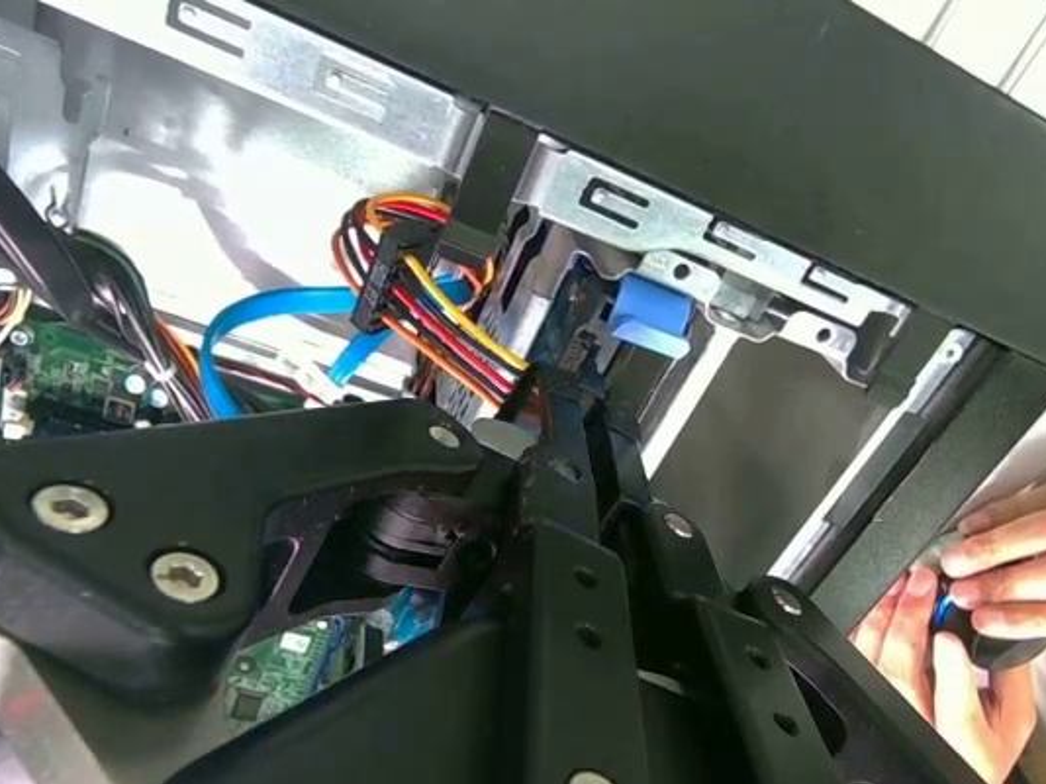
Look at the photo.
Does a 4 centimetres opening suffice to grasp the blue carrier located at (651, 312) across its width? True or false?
true
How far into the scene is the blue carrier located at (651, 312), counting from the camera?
approximately 15.9 centimetres
